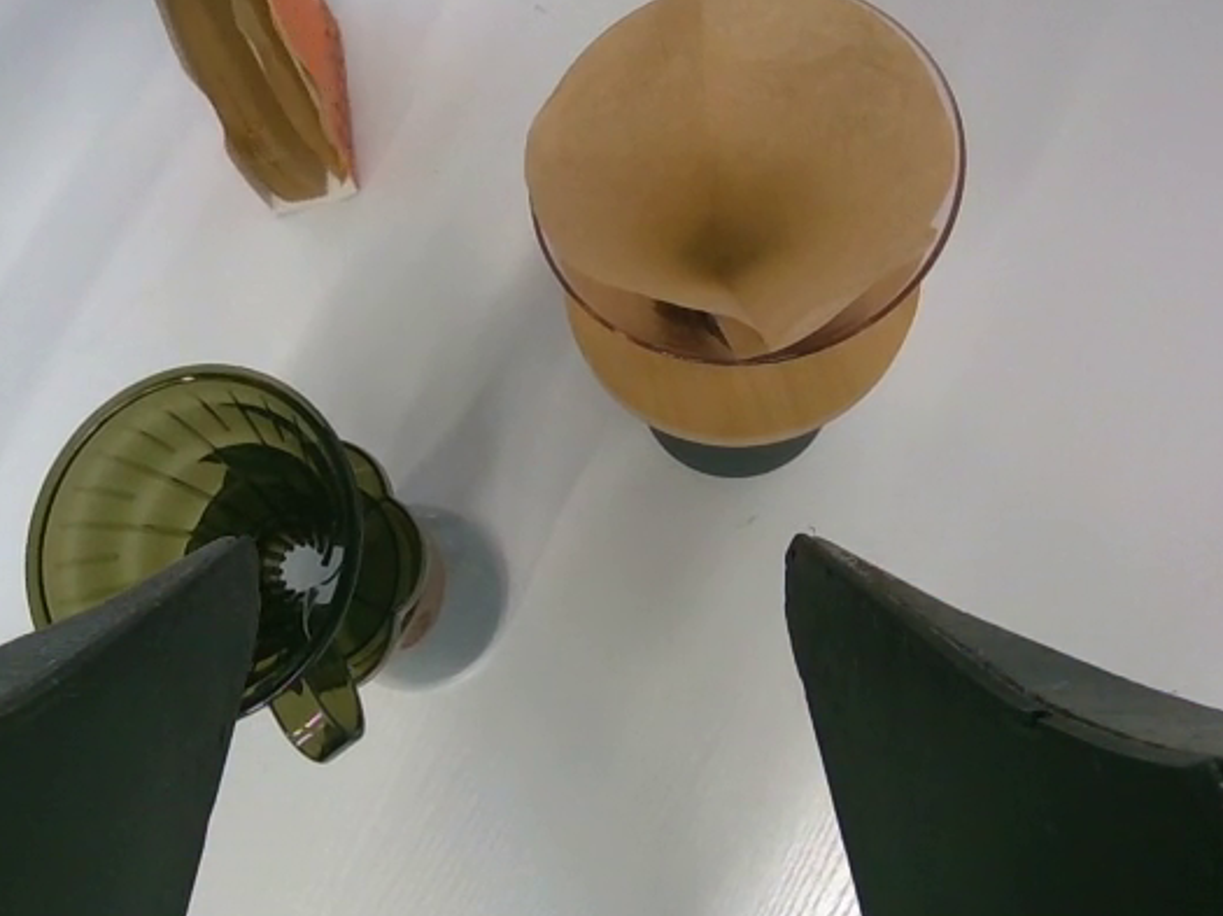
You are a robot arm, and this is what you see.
To grasp the brown paper coffee filter near (x=744, y=154), the gripper must open about 11.2 centimeters.
The brown paper coffee filter near (x=744, y=154) sits 28.7 centimeters from the camera.
